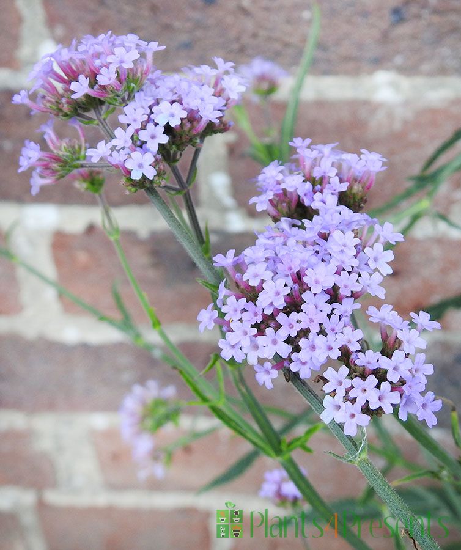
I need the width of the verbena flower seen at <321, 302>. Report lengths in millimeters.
Just about 44 mm.
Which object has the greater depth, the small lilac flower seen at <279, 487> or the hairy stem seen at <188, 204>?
The small lilac flower is the more distant one.
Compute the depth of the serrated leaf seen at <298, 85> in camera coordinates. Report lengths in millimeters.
The camera is 254 mm from the serrated leaf seen at <298, 85>.
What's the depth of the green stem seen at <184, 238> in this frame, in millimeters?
Around 196 mm.
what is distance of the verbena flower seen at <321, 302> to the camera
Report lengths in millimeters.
181 mm from the camera.
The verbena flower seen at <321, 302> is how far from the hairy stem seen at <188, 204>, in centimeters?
roughly 4.3 cm
